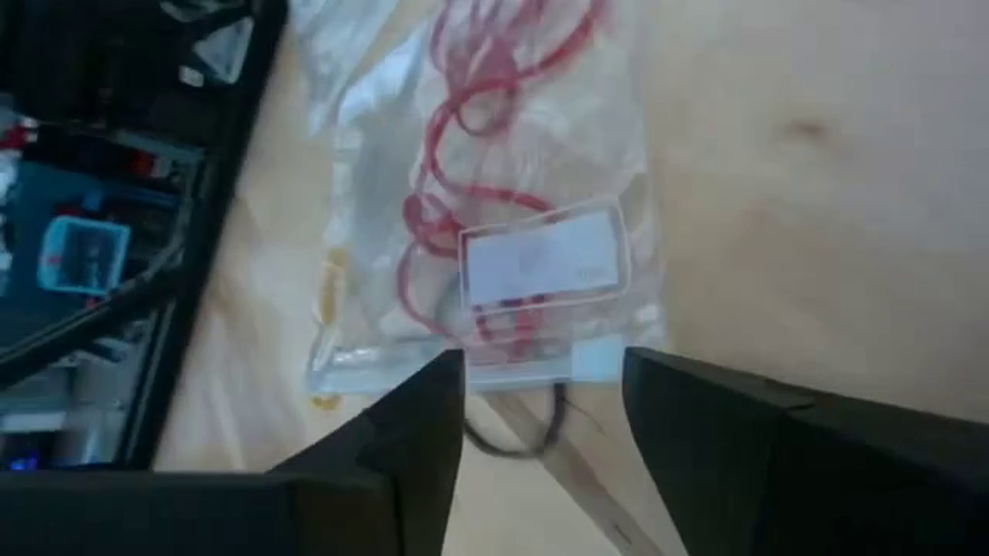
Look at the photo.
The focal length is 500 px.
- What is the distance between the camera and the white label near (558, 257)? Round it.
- 6 inches
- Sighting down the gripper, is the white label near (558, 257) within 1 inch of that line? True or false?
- true
